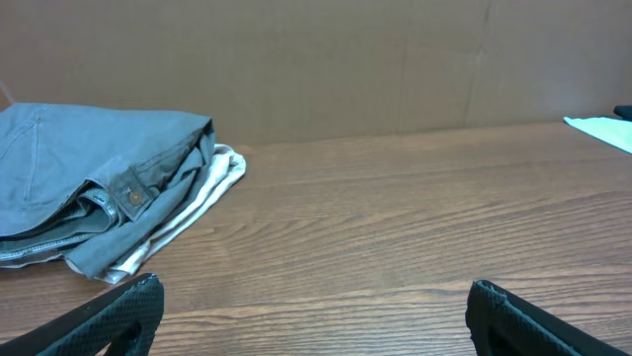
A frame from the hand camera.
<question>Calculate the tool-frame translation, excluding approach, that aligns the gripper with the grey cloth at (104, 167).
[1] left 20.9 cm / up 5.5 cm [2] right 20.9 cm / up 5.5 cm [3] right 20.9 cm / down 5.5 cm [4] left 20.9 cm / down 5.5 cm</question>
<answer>[4] left 20.9 cm / down 5.5 cm</answer>
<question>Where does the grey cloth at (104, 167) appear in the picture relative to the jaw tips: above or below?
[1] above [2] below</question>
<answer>[1] above</answer>
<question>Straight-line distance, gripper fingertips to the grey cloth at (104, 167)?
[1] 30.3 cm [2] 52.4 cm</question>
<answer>[1] 30.3 cm</answer>
